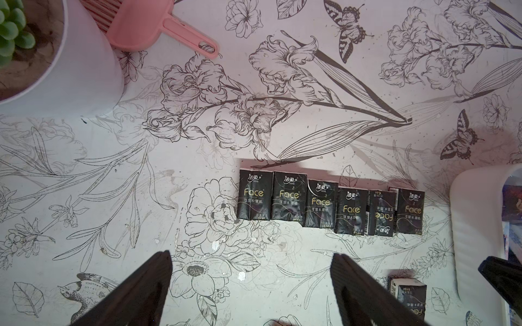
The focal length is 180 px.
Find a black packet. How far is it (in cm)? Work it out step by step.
Position in the image: (254, 198)
Endpoints: (253, 219), (256, 171)
Apparent span = √((256 − 253)² + (219 − 171)²) = 48 px
Real span ≈ 6.0 cm
Distance from the camera = focal length × real span / apparent span = 180 × 6.0 / 48 = 22.5 cm
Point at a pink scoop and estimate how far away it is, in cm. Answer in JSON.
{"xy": [144, 18], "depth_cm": 24.4}
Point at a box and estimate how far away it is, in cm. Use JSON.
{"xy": [321, 195], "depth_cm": 25.3}
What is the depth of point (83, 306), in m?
0.237
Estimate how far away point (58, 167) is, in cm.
23.6
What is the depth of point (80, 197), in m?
0.237
